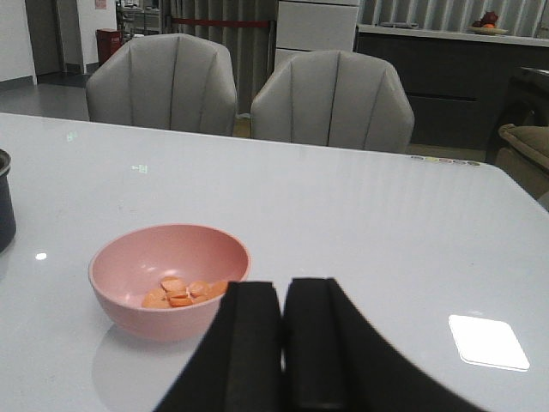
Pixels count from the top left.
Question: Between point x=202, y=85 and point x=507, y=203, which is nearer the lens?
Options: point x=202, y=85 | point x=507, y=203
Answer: point x=507, y=203

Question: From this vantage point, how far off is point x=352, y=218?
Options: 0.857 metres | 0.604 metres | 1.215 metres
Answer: 0.604 metres

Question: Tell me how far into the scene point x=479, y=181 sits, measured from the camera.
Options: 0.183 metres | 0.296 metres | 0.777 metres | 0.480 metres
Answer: 0.777 metres

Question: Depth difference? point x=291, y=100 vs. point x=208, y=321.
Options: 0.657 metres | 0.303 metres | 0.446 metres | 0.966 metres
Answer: 0.966 metres

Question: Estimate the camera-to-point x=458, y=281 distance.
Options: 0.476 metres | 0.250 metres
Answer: 0.476 metres

